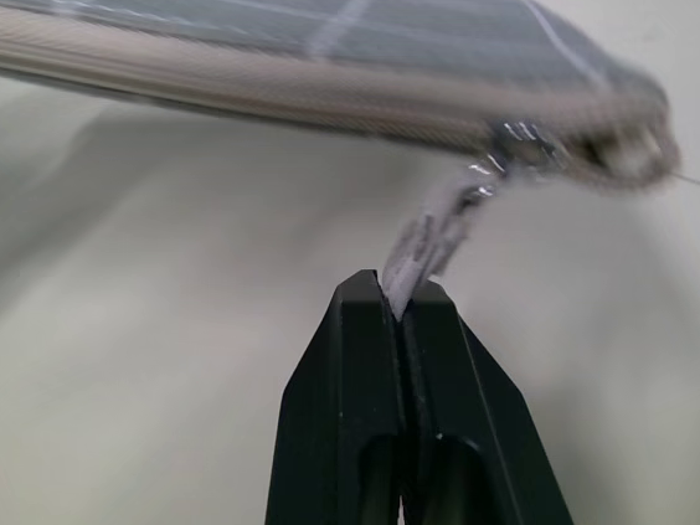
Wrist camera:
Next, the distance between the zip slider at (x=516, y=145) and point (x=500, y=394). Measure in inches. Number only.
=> 1.6
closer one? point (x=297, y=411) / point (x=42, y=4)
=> point (x=297, y=411)
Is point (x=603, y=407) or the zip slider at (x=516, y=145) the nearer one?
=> zip slider at (x=516, y=145)
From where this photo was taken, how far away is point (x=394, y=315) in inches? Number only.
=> 3.0
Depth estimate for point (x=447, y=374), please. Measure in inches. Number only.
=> 2.6
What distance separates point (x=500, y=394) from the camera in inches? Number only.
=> 2.6
